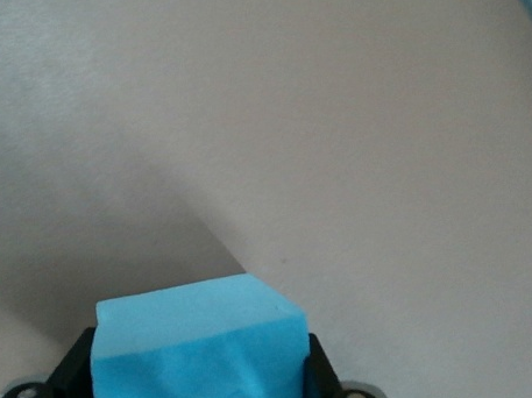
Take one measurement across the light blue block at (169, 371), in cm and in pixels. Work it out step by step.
Real size: about 5.9 cm
Edge pixels: (92, 371), (302, 371)
Size in pixels = 302 - 92 = 210 px
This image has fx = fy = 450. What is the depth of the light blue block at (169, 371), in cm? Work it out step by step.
Distance from the camera = focal length * real size / size in pixels = 450 * 5.9 / 210 = 12.6 cm
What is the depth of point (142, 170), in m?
0.18
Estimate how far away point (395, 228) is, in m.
0.20
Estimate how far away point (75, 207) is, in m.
0.17
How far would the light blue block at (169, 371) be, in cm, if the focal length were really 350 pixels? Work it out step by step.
Distance from the camera = focal length * real size / size in pixels = 350 * 5.9 / 210 = 9.8 cm
